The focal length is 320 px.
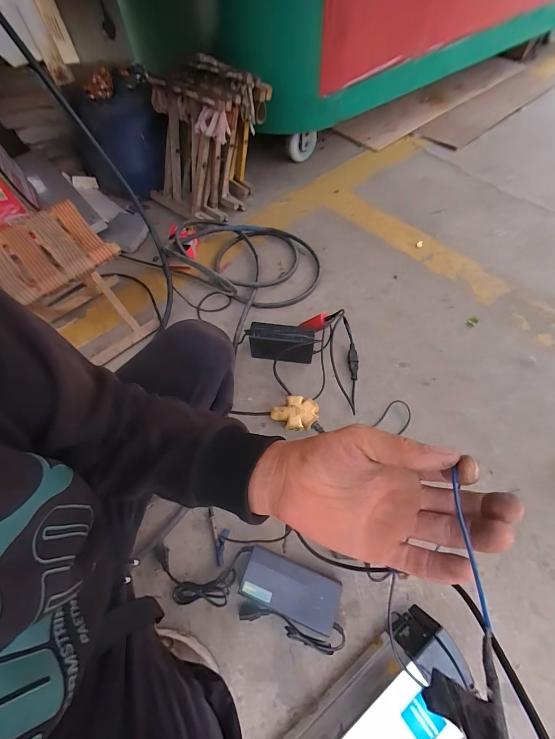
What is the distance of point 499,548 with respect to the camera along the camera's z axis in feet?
0.587

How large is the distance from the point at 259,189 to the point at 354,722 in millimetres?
1477

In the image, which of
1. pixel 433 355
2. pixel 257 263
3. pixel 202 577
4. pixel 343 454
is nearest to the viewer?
pixel 343 454

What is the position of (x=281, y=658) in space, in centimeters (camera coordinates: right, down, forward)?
(0.6, 53.0, 59.3)

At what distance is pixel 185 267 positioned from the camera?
104.7cm

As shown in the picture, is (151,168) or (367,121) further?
(367,121)

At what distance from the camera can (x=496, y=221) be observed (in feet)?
3.777

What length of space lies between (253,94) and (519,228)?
0.989m

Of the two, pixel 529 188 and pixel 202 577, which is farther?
pixel 529 188

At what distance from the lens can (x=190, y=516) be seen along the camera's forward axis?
70.2 centimetres

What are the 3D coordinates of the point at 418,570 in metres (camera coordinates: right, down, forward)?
(0.091, 0.129, 0.207)

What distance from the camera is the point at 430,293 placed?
3.249 ft

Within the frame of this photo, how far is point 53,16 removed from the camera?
3.405ft

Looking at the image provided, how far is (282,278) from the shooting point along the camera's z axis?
1.040 meters

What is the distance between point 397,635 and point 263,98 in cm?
140.0

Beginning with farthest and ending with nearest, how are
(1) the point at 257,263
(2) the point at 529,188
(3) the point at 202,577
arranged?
1. (2) the point at 529,188
2. (1) the point at 257,263
3. (3) the point at 202,577

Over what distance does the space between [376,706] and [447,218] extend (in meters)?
1.348

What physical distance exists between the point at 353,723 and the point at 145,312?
3.242 feet

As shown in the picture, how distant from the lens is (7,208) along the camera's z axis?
2.768 feet

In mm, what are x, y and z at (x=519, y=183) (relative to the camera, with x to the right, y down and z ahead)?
(963, -741, 1288)

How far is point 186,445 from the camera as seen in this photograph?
0.921ft

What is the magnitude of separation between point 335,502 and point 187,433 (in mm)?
147

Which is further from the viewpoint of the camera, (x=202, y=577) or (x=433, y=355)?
(x=433, y=355)
